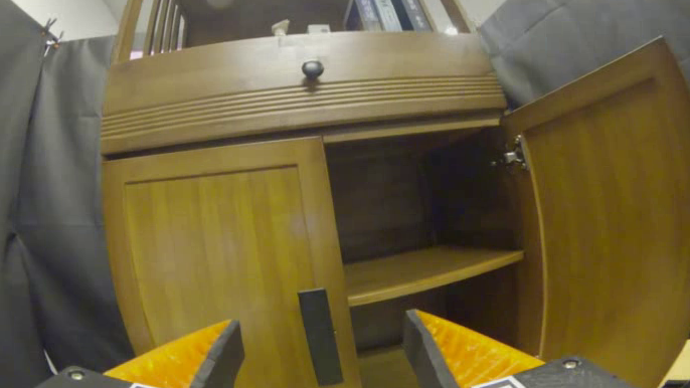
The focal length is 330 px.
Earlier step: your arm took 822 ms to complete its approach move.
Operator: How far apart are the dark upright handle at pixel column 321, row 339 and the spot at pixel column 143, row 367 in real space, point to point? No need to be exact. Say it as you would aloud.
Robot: Eleven inches.
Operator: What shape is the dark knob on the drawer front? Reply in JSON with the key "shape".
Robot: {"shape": "round"}
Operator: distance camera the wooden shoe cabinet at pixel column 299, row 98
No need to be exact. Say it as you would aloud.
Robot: Fifteen inches.
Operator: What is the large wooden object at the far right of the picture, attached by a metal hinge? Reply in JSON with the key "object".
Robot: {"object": "open cabinet door"}
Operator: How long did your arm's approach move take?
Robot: 822 ms
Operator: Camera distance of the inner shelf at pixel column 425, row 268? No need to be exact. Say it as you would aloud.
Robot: Twenty inches.
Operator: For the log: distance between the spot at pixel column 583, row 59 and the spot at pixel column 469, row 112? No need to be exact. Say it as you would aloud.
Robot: Thirty-eight inches.
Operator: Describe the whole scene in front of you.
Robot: A brown wooden cabinet stands in front of you, with some items on the open level at its top and dark grey fabric hanging on both sides. The left side of its lower part is closed, while the right side is open and shows an empty interior. Two orange-padded gripper fingers reach in from the bottom of the view.
